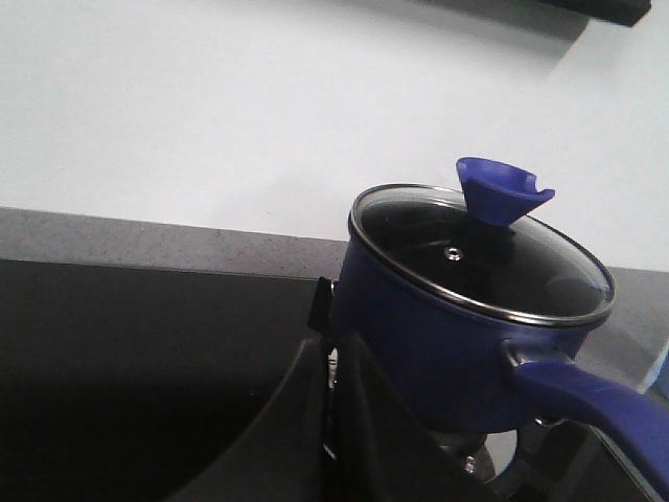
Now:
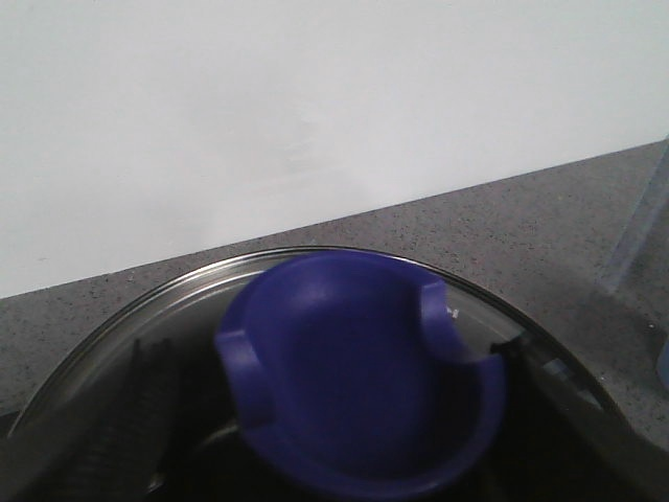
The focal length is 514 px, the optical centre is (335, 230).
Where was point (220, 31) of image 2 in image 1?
[410, 109]
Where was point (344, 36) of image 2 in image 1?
[478, 128]
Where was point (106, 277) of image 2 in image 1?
[295, 238]
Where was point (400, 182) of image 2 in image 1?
hidden
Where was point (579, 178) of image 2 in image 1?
[627, 277]
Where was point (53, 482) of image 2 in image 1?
on the gripper
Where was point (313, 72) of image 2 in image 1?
[453, 145]
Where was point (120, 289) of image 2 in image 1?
[303, 245]
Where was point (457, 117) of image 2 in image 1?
hidden
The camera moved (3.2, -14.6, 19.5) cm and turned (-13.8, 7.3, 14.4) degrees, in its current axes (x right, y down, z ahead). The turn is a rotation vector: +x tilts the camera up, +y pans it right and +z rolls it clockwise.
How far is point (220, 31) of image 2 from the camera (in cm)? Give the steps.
In image 1: (410, 109)
Lens distortion: small
Corrected for the turn = (410, 109) rotated by (13.8, -7.3, -14.4) degrees = (297, -38)
Disparity in x = 297 - 220 = 77 px
Pixels from centre = 297 - 335 = -38 px
Depth = (focal length * move right - pixels from centre * move ahead) / disparity = (514 * 3.2 - (-38) * 19.5) / 77 = (1644.8 - (-741)) / 77 = 2385.8 / 77 = 31.0 cm
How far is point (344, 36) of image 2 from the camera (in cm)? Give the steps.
In image 1: (478, 128)
Lens distortion: small
Corrected for the turn = (478, 128) rotated by (13.8, -7.3, -14.4) degrees = (372, -32)
Disparity in y = -32 - 36 = -68 px
Pixels from centre = -32 - 230 = -262 px
Depth = (focal length * move down - pixels from centre * move ahead) / disparity = (514 * (-14.6) - (-262) * 19.5) / (-68) = (-7504.4 - (-5109)) / (-68) = -2395.4 / (-68) = 35.2 cm
